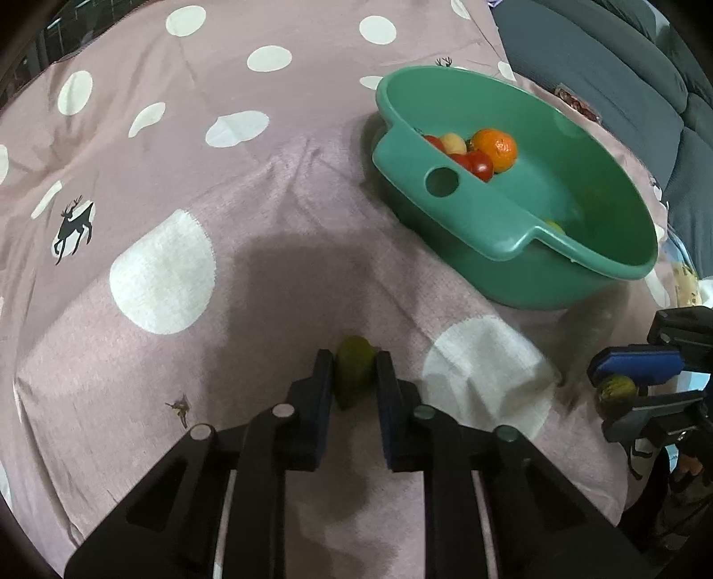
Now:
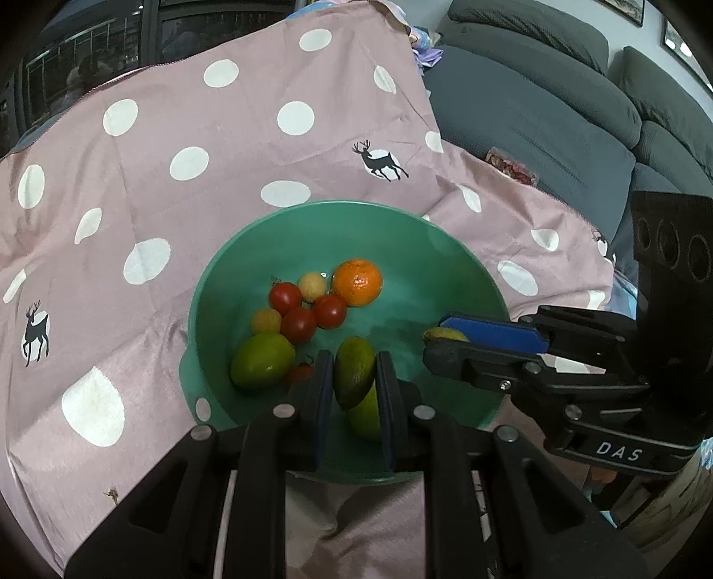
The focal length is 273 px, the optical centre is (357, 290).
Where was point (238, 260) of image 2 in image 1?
[398, 93]
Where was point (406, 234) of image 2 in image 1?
[534, 114]
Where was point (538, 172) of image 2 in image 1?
[602, 113]
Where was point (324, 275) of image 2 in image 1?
[461, 137]
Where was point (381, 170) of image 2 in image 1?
hidden
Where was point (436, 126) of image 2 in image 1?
[505, 57]
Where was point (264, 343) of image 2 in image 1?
hidden
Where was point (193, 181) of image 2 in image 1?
[277, 72]
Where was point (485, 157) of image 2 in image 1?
[553, 91]
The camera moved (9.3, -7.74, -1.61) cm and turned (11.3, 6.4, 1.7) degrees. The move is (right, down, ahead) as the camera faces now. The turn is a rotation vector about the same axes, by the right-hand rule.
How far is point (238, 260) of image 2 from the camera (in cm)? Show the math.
Same point in image 1: (398, 93)
Lens distortion: too large to triangulate
Depth ~ 18.6 cm
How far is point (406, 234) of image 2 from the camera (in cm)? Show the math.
Same point in image 1: (534, 114)
Lens distortion: too large to triangulate
Depth ~ 23.1 cm
